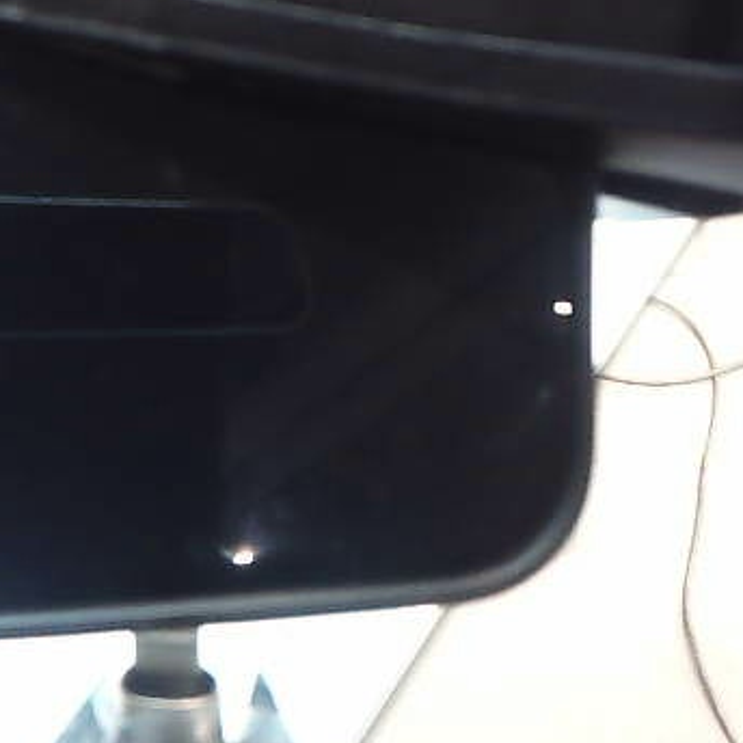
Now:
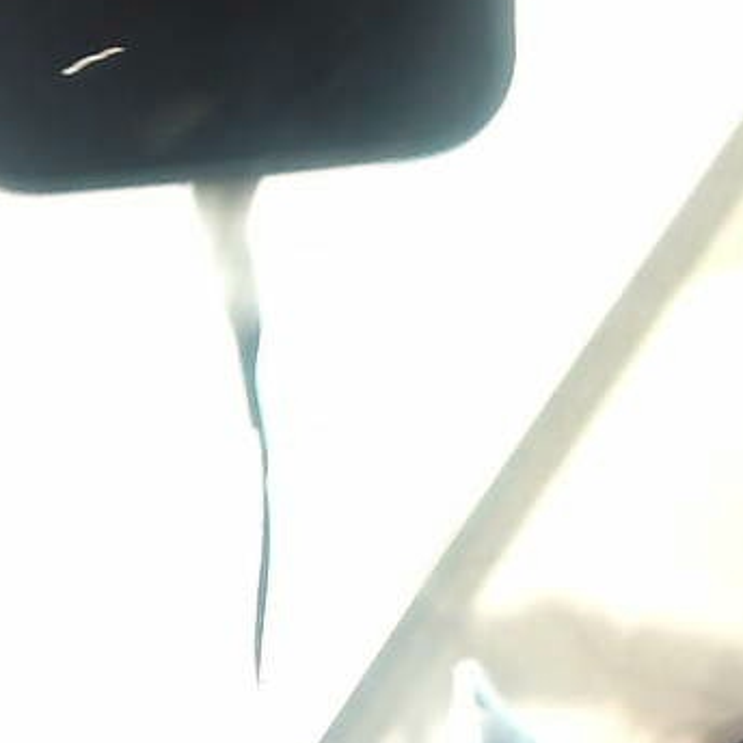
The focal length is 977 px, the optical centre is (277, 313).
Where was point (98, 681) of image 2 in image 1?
out of view
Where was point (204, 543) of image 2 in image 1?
out of view
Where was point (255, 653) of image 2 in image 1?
out of view
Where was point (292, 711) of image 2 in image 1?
out of view
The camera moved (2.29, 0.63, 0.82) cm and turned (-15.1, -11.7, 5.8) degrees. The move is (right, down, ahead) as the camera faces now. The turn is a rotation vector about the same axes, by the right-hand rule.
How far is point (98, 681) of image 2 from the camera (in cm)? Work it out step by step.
In image 1: out of view, so can't triangulate
Depth by eye ≈ 29.9 cm
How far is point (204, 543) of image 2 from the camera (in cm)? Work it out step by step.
In image 1: out of view, so can't triangulate
Depth by eye ≈ 31.1 cm
